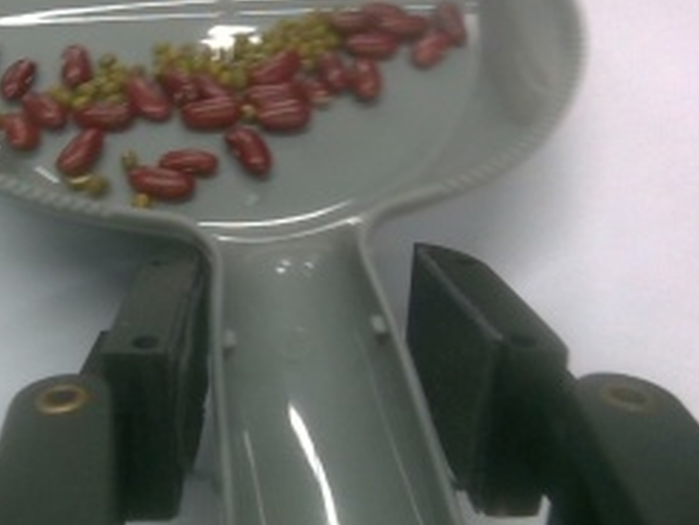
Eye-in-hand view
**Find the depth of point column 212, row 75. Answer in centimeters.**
Somewhere near 15.7 cm.

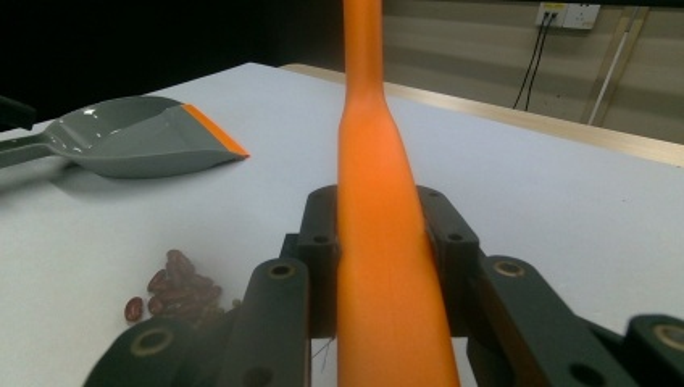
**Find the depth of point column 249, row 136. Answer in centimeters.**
Somewhere near 37.3 cm.

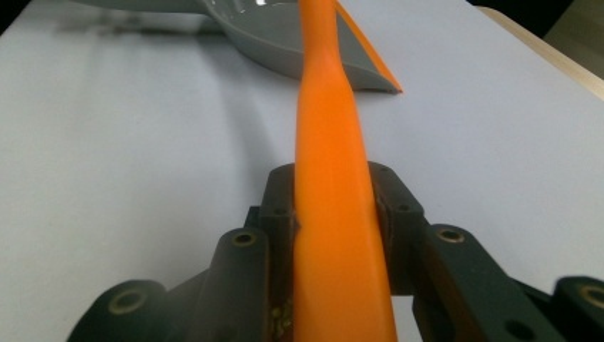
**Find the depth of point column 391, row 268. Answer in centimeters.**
Somewhere near 7.8 cm.

